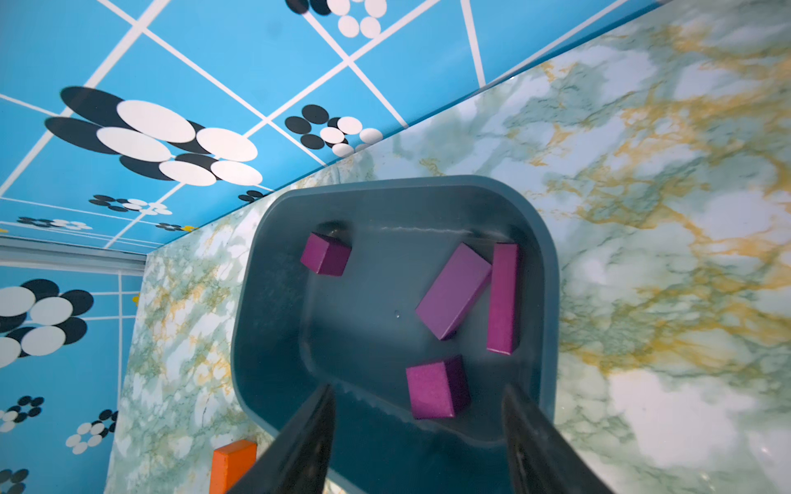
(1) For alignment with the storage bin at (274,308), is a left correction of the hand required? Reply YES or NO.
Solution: YES.
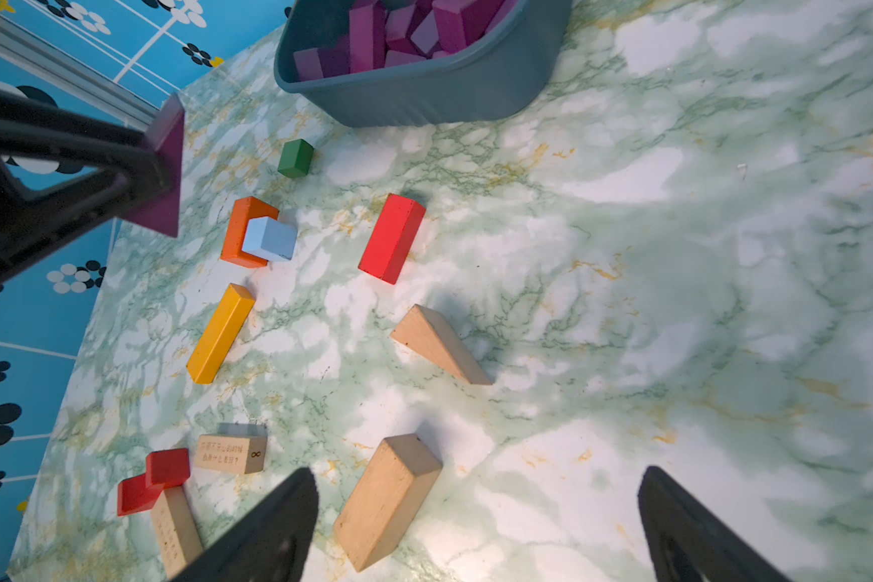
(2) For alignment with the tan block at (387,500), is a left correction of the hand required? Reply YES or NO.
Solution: YES.
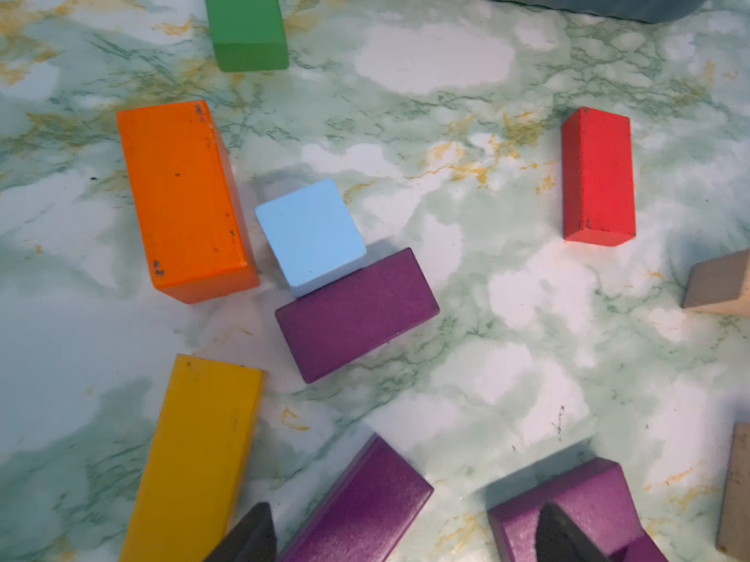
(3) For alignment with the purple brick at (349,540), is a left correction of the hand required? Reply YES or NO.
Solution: YES.
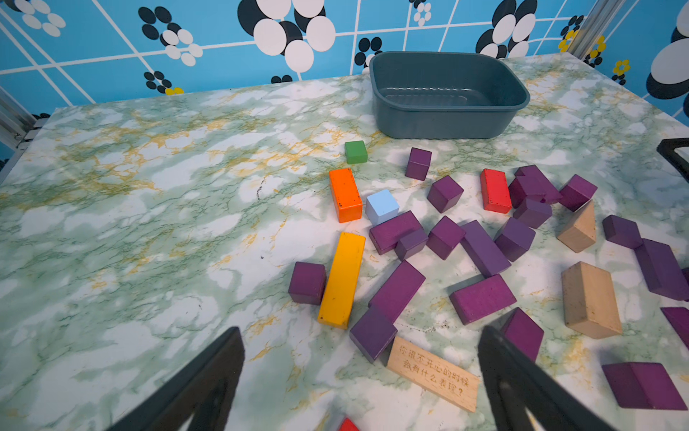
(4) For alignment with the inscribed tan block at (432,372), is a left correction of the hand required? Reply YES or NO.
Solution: NO.
